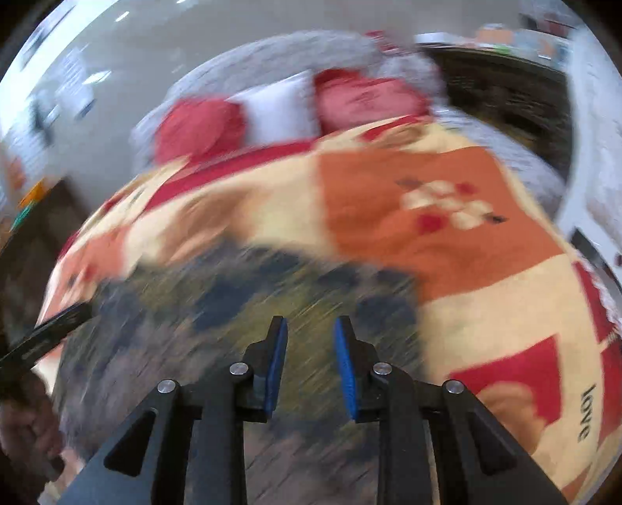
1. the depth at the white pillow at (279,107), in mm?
about 651 millimetres
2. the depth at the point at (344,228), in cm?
about 25 centimetres
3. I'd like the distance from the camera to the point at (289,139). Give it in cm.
about 67 centimetres
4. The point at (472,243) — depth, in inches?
about 8 inches
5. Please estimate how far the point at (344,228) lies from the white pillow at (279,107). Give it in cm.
about 60 centimetres
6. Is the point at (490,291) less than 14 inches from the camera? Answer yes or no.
yes
